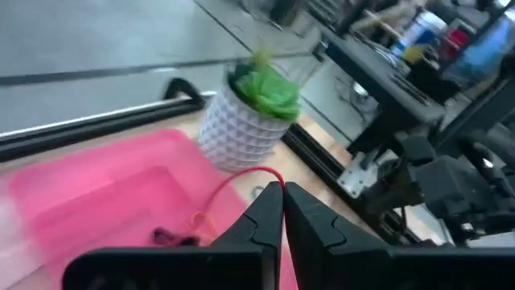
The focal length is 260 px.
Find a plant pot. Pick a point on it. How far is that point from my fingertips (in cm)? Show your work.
Where the fingertips would meet: at (283, 193), depth ≈ 11.0 cm
Plant pot: at (240, 136), depth ≈ 36.9 cm
Forward = object depth - fingertip depth = 36.9 - 11.0 = 25.9 cm
Right of the fingertips ≈ -3.8 cm
Down from the fingertips ≈ -3.5 cm
Distance = sqrt(forward^2 + right^2 + down^2) = sqrt(25.9^2 + (-3.8)^2 + (-3.5)^2) = 26.4 cm
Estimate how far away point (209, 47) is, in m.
2.418
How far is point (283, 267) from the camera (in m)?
0.309
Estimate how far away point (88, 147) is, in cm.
33.5
